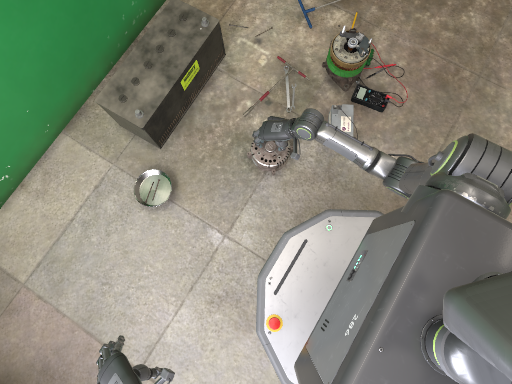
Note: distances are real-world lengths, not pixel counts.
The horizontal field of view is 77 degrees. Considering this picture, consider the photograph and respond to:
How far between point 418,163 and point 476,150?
1.177 ft

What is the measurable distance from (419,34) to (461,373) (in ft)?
4.86

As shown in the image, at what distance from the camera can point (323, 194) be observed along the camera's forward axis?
1.26m

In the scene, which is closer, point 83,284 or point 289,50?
point 83,284

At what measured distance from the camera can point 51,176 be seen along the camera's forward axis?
51.44 inches

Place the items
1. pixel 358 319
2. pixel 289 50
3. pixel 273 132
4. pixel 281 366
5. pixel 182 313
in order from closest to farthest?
pixel 358 319
pixel 281 366
pixel 273 132
pixel 182 313
pixel 289 50

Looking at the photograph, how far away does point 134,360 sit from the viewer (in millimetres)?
1142

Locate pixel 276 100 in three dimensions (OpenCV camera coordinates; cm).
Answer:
(8.7, -38.6, 135.4)

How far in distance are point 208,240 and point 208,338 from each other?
34.9 cm

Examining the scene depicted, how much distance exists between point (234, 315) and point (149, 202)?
0.54 m

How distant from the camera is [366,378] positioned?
0.38m

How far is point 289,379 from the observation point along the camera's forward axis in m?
0.88

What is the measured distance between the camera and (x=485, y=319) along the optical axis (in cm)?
23.8

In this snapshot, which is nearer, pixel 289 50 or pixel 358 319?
pixel 358 319

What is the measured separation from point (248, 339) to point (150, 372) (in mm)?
459

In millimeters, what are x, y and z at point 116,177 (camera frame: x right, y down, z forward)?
(-564, -59, 1298)

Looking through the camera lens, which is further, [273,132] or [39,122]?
[39,122]

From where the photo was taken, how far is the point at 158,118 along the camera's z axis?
1185 millimetres

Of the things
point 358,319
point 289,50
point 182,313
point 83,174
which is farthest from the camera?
point 289,50

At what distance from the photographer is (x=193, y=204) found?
1.26 m

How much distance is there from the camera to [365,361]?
0.38 meters

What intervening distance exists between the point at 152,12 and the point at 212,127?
24.51 inches

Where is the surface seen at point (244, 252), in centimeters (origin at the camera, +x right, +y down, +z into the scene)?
(-4.4, 22.9, 121.6)
